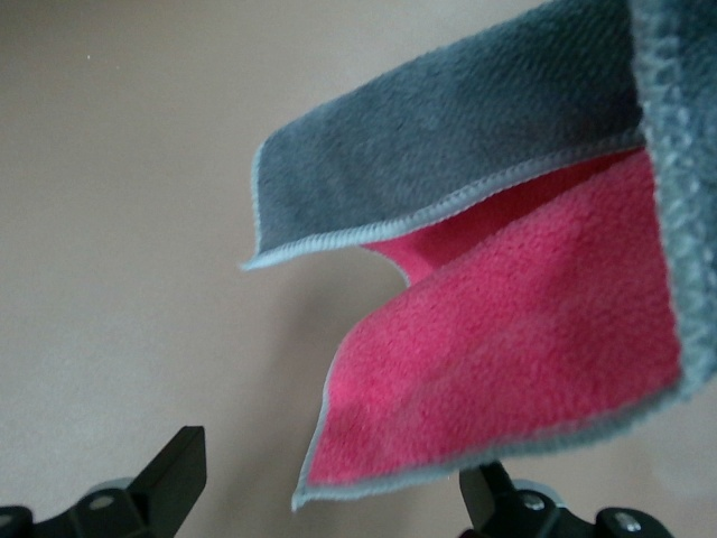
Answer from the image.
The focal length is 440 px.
- What depth does the camera see point column 240, row 80 at, in mm? Format: JSON
- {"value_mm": 440}
- Depth reading at point column 674, row 479, in mm? Format: JSON
- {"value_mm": 483}
- Any idea how far point column 671, row 390 is from point column 183, row 70, in mm? Format: JSON
- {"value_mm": 465}
- Which is the far one, point column 224, row 372 or point column 183, row 70? Format: JSON
- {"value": "point column 183, row 70"}
- I'd like to know the distance between point column 33, row 373 and point column 224, row 372. In mm, please. Format: JSON
- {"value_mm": 128}
- Estimate the distance from the camera to point column 671, row 390. In mm, please. Format: JSON
- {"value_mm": 87}
- Measure how far point column 295, row 426 and point column 674, row 479 are from each other. In mm, please. Format: JSON
- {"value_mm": 439}
